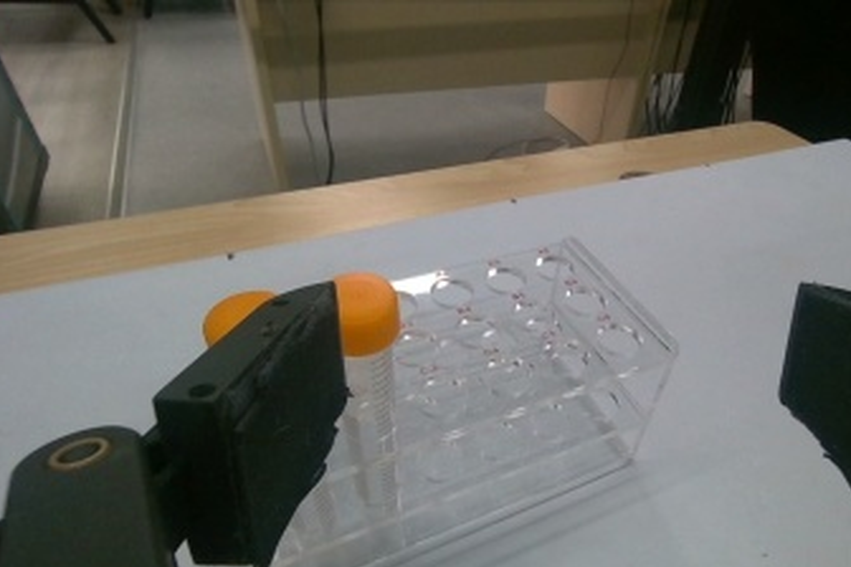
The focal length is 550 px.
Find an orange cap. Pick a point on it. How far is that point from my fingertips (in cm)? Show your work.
Where the fingertips would meet: at (554, 313), depth ≈ 11.2 cm
Orange cap: at (371, 322), depth ≈ 13.5 cm
Ahead = object depth - fingertip depth = 13.5 - 11.2 = 2.3 cm
Right of the fingertips ≈ -4.3 cm
Down from the fingertips ≈ 0.3 cm
Distance = sqrt(ahead^2 + right^2 + down^2) = sqrt(2.3^2 + (-4.3)^2 + 0.3^2) = 4.9 cm
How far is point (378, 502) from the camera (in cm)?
18.2
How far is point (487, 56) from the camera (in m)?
1.529
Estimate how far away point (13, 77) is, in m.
2.191
